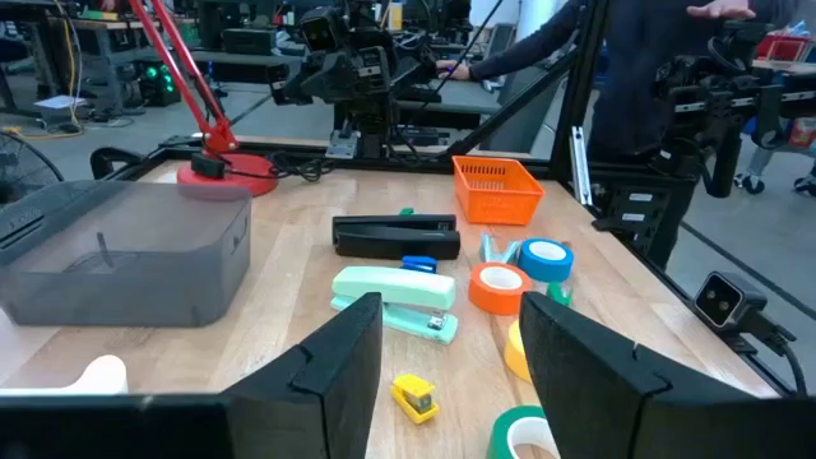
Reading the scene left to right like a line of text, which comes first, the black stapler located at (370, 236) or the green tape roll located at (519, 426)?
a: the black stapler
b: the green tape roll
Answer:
a
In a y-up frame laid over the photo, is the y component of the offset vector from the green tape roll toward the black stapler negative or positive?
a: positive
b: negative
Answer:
a
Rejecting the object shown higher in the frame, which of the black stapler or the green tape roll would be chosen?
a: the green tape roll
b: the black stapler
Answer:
a
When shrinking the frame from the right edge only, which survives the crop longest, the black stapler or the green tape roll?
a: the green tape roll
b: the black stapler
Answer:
b
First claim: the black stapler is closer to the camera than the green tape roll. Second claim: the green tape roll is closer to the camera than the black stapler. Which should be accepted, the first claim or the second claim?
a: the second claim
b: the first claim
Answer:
a
